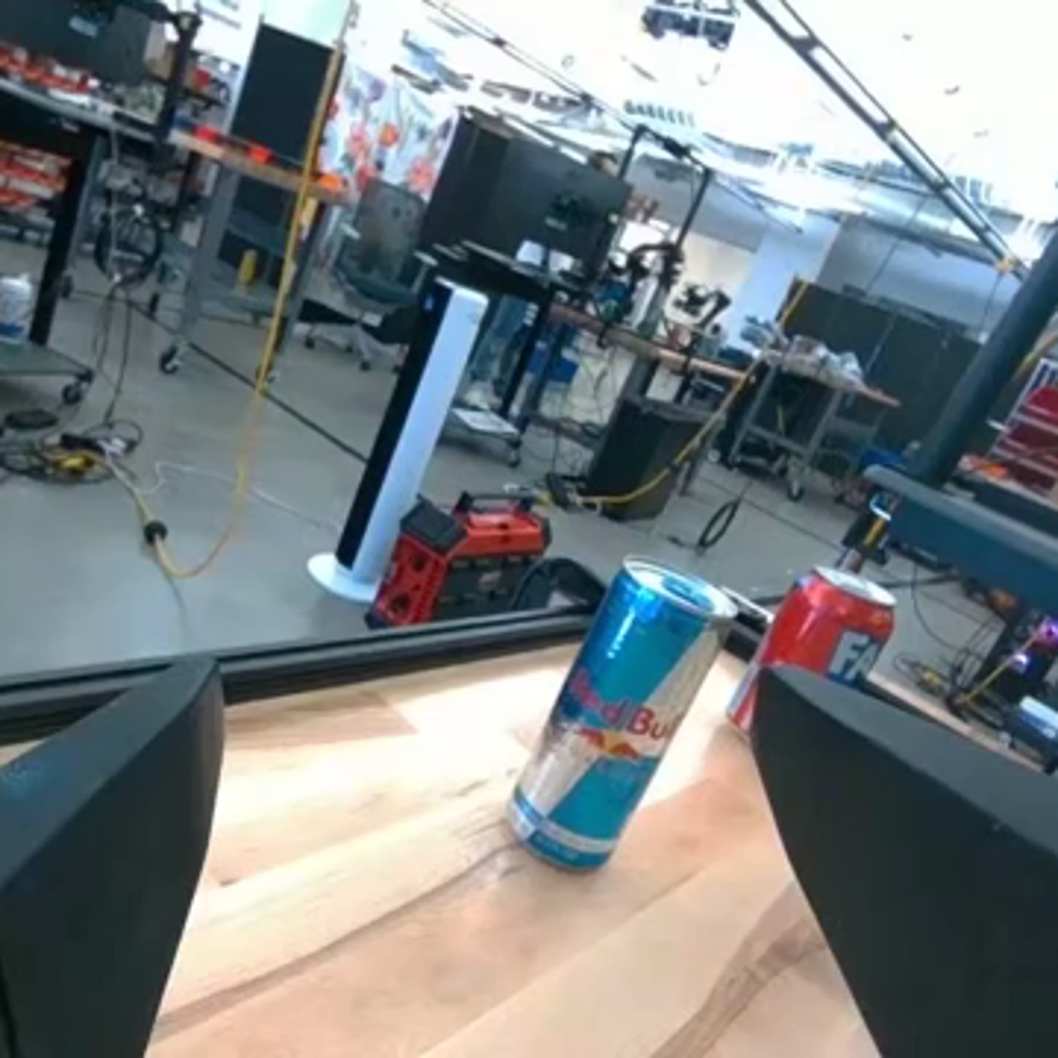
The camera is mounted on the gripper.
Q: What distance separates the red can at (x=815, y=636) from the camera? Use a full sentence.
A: The range from the camera to the red can at (x=815, y=636) is 579 millimeters.
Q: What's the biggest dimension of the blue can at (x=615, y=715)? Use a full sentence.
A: The length of the blue can at (x=615, y=715) is about 136 millimeters.
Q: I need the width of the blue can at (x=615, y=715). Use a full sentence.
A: The breadth of the blue can at (x=615, y=715) is about 51 millimeters.
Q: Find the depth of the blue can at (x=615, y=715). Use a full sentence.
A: The blue can at (x=615, y=715) is at a depth of 392 millimeters.
